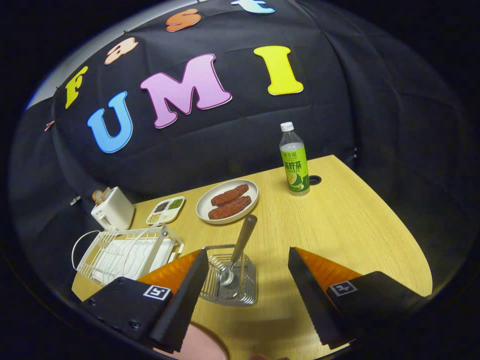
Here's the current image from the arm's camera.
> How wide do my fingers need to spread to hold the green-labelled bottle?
Something like 2.3 inches.
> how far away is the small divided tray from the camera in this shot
Maybe 22.1 inches.
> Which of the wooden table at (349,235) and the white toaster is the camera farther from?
The white toaster, I'd say.
